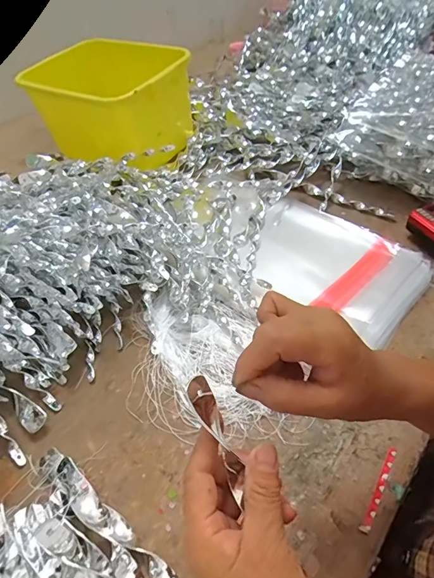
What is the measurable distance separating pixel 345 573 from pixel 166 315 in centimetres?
34.4

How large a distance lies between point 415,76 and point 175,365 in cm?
62.8

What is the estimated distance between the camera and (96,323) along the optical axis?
1.750ft

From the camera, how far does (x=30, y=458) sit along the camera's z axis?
41.4 centimetres

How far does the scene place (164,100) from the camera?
762mm

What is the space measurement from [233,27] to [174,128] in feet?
3.447

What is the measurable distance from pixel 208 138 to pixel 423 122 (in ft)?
1.399

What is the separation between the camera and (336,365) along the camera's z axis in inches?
9.12

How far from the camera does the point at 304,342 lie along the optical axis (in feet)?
0.740

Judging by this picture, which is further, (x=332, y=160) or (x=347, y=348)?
(x=332, y=160)

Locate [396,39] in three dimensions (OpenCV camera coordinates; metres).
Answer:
(0.491, -0.681, 1.038)

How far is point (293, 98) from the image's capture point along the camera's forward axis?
89.4cm

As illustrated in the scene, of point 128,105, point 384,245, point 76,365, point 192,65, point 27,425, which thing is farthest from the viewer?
point 192,65

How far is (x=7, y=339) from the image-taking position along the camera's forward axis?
506mm

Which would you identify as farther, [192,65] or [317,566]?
[192,65]

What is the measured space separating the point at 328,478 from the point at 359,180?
1.882 feet

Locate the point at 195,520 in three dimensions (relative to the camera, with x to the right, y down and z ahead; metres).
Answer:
(-0.012, 0.135, 0.223)

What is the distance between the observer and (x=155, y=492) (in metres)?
0.379

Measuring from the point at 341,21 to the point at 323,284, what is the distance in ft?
3.163

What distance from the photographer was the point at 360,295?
1.678 ft

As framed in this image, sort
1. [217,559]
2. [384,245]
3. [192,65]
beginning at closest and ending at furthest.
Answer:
[217,559], [384,245], [192,65]

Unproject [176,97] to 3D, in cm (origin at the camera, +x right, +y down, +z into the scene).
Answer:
(-8.3, -39.6, 78.6)

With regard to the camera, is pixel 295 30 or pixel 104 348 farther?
pixel 295 30
